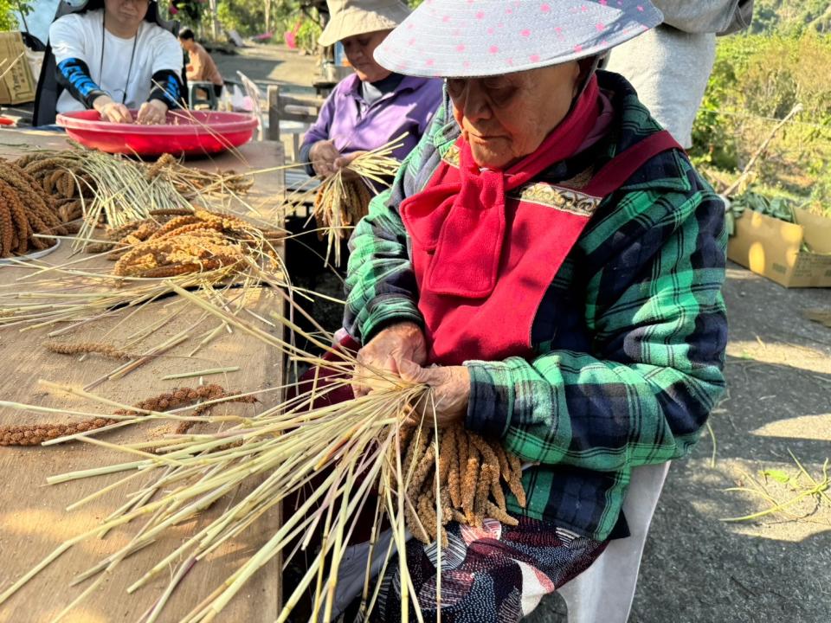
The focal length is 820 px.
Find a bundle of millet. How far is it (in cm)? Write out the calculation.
Pixel: (456, 480)
Edges: (405, 478), (521, 482)
Size in the image = sqrt((521 - 405)^2 + (482 - 478)^2) = 116 px
Actual size: about 17.3 cm
Depth = focal length * actual size / size in the image = 820 * 17.3 / 116 = 122.3 cm
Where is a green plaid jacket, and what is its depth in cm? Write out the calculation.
Pixel: (583, 324)
Edges: (445, 99), (625, 532)
Size in the image = sqrt((625 - 445)^2 + (532 - 99)^2) = 469 px
Actual size: about 70.7 cm
Depth = focal length * actual size / size in the image = 820 * 70.7 / 469 = 123.6 cm
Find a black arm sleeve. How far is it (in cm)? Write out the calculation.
Pixel: (78, 80)
Edges: (61, 61), (94, 100)
Size in the image = sqrt((94 - 61)^2 + (100 - 61)^2) = 51 px
Actual size: about 15.9 cm
Depth = focal length * actual size / size in the image = 820 * 15.9 / 51 = 255.6 cm
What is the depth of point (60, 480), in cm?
103.5
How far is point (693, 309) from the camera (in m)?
1.22
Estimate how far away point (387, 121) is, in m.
2.22
